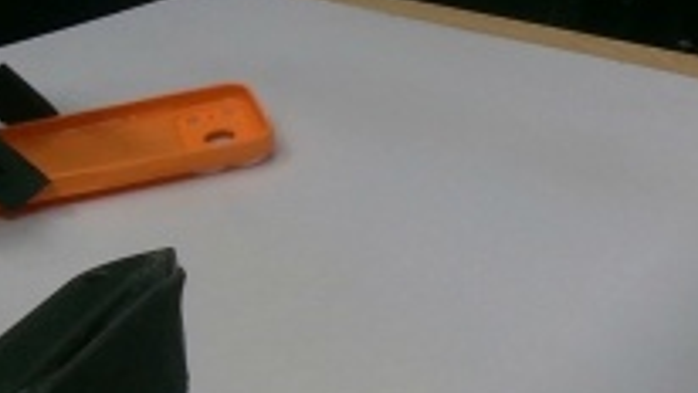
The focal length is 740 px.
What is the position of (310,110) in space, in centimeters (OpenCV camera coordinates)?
(-2.2, -5.1, 44.8)

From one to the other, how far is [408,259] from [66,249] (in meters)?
0.152

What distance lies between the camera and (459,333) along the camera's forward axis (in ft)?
0.866

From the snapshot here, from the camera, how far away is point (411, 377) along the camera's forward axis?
0.807ft

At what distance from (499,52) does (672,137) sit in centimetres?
16.3

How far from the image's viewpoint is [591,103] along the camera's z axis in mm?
430

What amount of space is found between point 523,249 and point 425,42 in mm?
274

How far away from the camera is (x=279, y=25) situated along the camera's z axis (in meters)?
0.595

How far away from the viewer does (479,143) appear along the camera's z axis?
1.292 feet

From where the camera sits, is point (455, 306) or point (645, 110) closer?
point (455, 306)

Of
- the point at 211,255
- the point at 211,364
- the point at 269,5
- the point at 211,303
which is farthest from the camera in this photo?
the point at 269,5

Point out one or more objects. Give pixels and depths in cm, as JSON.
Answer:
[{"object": "case", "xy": [116, 140], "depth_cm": 41.6}]

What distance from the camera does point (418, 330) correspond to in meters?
0.267

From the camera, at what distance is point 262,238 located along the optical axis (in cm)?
33.0

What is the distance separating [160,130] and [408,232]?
0.558 feet

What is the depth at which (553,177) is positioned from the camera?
356 mm

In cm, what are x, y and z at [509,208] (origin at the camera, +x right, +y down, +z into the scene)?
(7.5, 0.6, 33.5)

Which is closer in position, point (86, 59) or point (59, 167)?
point (59, 167)
